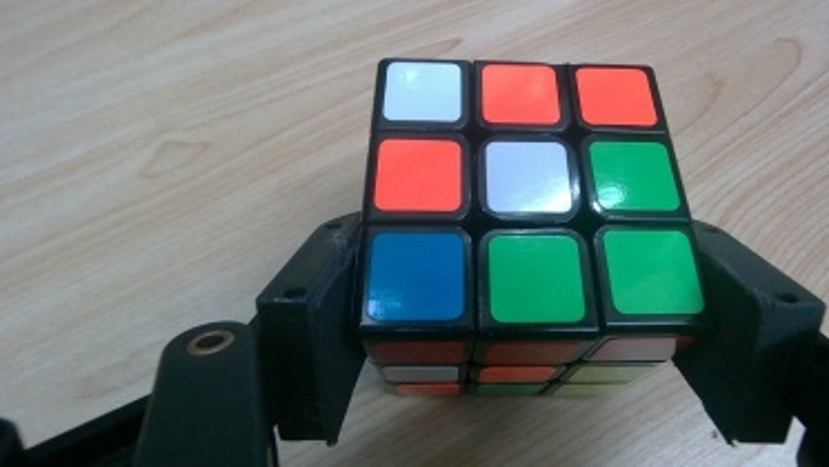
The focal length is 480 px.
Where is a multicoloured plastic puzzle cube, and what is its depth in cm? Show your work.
Pixel: (532, 296)
Edges: (363, 227), (690, 227)
Size in pixels = 690 − 363 = 327 px
Physical size ≈ 5.2 cm
Depth = focal length × physical size ÷ size in pixels = 480 × 5.2 ÷ 327 = 7.6 cm
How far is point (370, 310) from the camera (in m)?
0.070
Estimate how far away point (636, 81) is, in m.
0.089
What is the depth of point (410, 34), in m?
0.176
